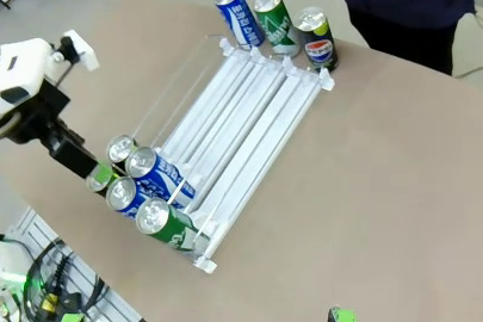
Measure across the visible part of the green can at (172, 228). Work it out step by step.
Real size ≈ 4.6 cm
Edge pixels: (166, 242), (180, 212)
Size in the image = √((180 − 166)² + (242 − 212)²) = 33 px
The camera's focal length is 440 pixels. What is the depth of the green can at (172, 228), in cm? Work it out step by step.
Distance = focal length × real size ÷ size in the image = 440 × 4.6 ÷ 33 = 61.3 cm
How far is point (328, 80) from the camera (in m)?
0.698
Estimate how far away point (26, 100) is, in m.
0.444
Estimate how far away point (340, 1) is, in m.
1.910
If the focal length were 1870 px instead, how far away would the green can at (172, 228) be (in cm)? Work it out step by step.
Distance = focal length × real size ÷ size in the image = 1870 × 4.6 ÷ 33 = 260.7 cm
